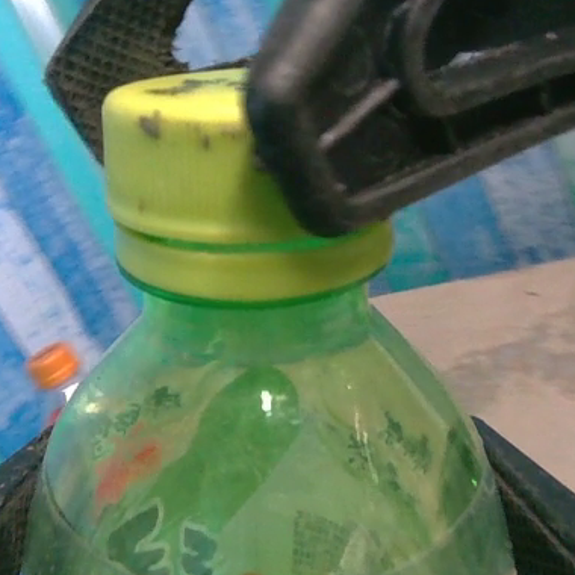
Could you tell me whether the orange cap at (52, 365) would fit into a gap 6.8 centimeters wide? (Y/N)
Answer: Y
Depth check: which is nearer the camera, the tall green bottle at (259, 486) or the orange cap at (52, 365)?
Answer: tall green bottle
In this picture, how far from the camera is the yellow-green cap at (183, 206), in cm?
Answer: 5.8
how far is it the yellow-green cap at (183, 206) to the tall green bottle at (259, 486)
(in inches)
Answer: 1.2
